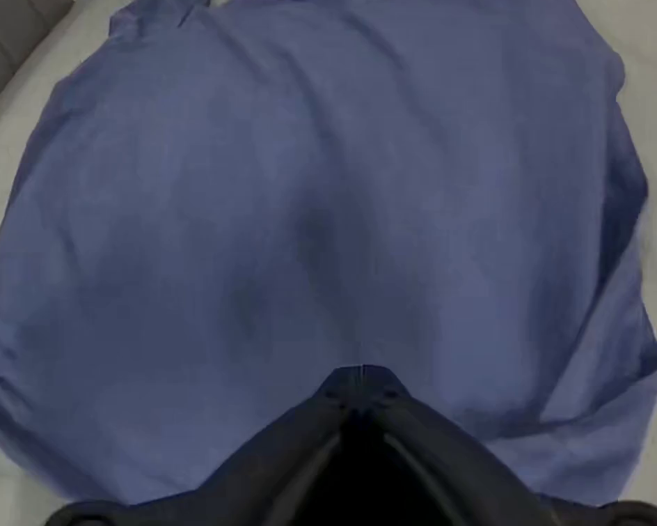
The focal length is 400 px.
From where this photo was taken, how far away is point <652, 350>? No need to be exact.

146 millimetres

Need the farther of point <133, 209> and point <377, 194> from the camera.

point <133, 209>

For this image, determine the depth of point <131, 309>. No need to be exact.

247 millimetres

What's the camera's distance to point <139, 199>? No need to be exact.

284 millimetres

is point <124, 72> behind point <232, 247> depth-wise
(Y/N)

Y

